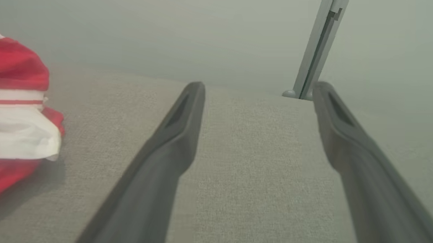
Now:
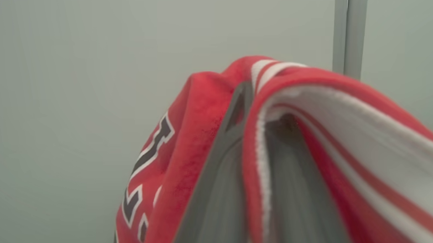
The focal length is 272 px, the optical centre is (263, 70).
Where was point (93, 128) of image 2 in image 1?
out of view
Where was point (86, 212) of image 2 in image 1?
[104, 38]
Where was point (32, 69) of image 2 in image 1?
out of view
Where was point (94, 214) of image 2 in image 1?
[110, 42]
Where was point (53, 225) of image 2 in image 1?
[75, 39]
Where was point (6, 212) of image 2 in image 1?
[42, 14]
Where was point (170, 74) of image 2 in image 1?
out of view
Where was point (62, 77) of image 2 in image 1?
out of view
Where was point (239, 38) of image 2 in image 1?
out of view
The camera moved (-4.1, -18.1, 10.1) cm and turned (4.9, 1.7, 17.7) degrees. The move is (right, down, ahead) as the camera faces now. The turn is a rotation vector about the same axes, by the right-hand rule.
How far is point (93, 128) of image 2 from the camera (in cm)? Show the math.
Same point in image 1: out of view, so can't triangulate
Estimated depth: about 48.0 cm
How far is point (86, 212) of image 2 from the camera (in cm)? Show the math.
Same point in image 1: (104, 38)
Lens distortion: too large to triangulate
Estimated depth: about 51.8 cm
